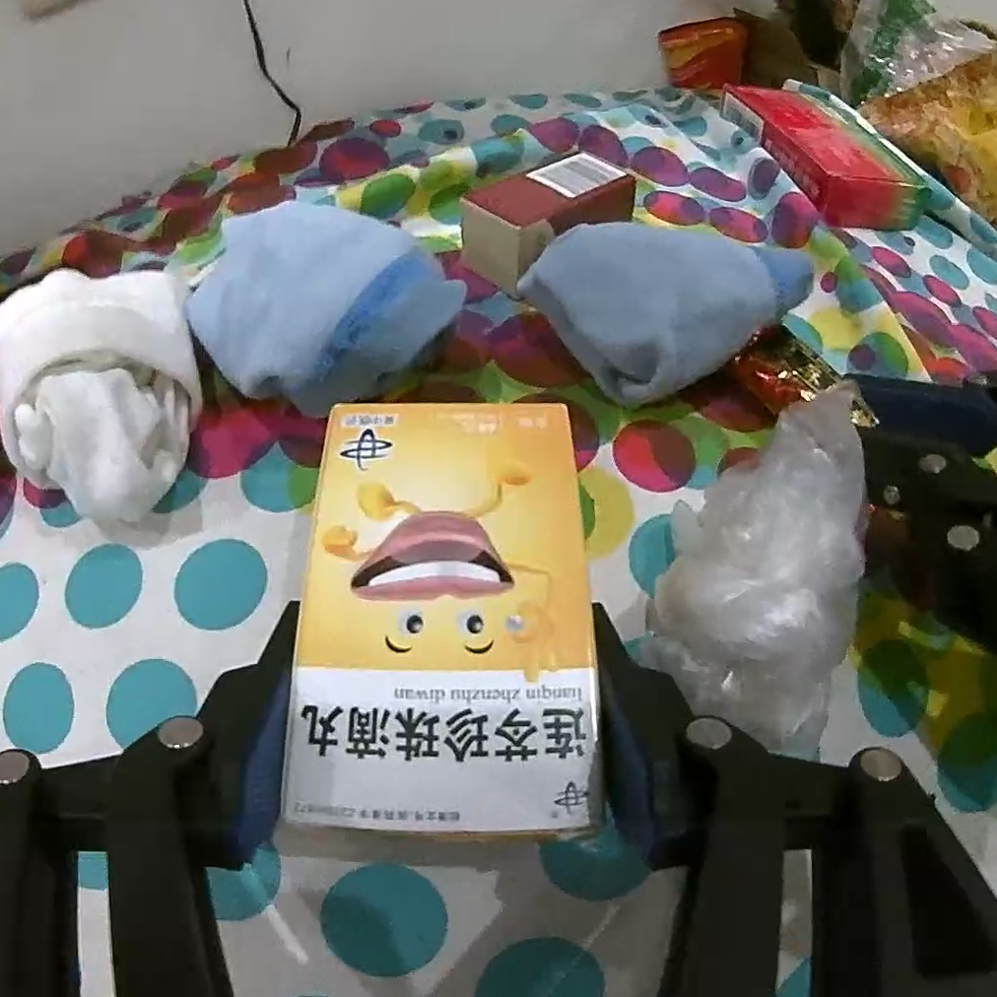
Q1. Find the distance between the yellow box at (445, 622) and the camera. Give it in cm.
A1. approximately 10 cm

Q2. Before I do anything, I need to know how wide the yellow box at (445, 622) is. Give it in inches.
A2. approximately 2 in

